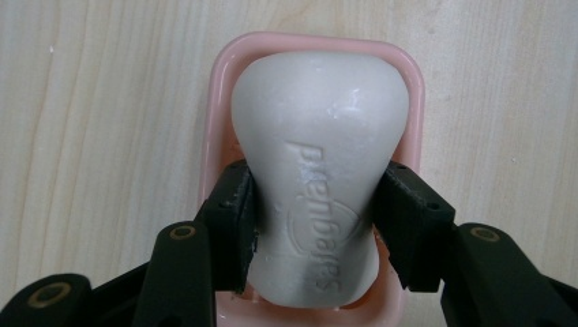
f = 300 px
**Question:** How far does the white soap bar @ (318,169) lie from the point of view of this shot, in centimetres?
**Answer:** 7.9

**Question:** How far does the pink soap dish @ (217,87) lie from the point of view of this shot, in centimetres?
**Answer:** 12.0

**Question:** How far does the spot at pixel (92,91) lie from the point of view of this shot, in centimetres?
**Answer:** 15.5

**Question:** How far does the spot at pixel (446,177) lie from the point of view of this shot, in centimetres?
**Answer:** 14.8

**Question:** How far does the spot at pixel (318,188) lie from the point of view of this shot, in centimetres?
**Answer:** 8.1

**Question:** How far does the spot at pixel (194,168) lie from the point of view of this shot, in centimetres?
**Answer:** 15.2

